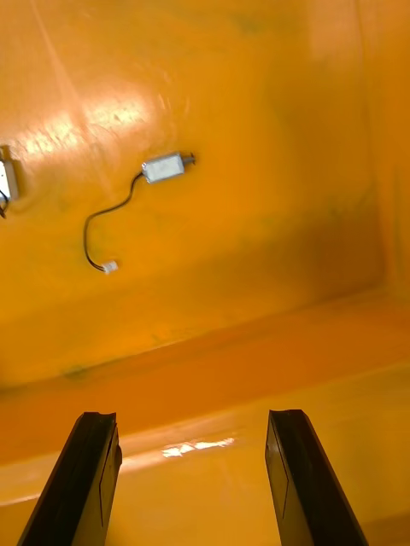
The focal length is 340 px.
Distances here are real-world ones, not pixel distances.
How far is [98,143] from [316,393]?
178mm

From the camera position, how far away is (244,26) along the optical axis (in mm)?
165

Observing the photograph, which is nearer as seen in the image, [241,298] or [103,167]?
[103,167]

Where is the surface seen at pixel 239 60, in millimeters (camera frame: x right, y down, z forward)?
(22, -105, 170)

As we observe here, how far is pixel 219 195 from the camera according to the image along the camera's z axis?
197 millimetres

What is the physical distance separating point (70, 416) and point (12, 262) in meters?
0.104

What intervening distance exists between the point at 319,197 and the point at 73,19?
16.0 cm

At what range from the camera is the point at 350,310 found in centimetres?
21.6

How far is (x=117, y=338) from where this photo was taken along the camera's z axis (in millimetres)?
233

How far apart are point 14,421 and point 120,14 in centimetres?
25.0

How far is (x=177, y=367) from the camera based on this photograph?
0.224 meters

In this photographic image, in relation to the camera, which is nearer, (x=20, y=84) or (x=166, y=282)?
(x=20, y=84)

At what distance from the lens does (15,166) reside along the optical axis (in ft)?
0.611

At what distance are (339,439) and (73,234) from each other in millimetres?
269

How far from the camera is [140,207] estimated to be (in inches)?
7.79

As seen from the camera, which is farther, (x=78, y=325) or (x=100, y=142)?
(x=78, y=325)

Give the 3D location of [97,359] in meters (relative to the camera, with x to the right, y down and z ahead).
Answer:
(-0.071, 0.068, 0.240)

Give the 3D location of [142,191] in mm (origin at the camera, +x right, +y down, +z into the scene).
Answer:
(-32, -42, 194)

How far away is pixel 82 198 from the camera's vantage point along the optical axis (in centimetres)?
19.5

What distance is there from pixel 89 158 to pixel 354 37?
0.497ft

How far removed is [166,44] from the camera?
0.547 feet
